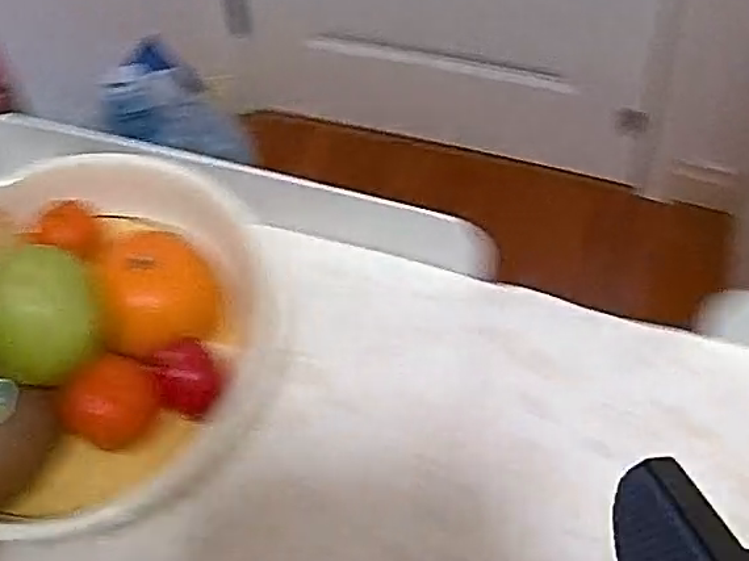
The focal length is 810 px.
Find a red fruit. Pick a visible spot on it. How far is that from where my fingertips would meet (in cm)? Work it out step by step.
Where the fingertips would meet: at (296, 466), depth: about 12.9 cm
Red fruit: at (188, 376), depth: about 28.8 cm
Forward = object depth - fingertip depth = 28.8 - 12.9 = 15.9 cm
Right of the fingertips: about -3.8 cm
Down from the fingertips: about 1.1 cm
Straight-line distance = sqrt(forward^2 + right^2 + down^2) = sqrt(15.9^2 + (-3.8)^2 + 1.1^2) = 16.4 cm
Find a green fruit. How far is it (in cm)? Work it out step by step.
Pixel: (34, 317)
Opposite edges: (35, 245), (35, 384)
Span in the image = 384 - 245 = 139 px
Physical span: about 5.0 cm
Distance = focal length * physical span / span in the image = 810 * 5.0 / 139 = 29.1 cm
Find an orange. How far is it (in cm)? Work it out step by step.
Pixel: (158, 292)
Opposite edges: (140, 231), (171, 342)
Span in the image = sqrt((171 - 140)^2 + (342 - 231)^2) = 115 px
Physical span: about 4.7 cm
Distance = focal length * physical span / span in the image = 810 * 4.7 / 115 = 33.1 cm
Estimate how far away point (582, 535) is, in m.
0.264
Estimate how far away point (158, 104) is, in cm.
96.1
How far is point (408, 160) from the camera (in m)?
1.471
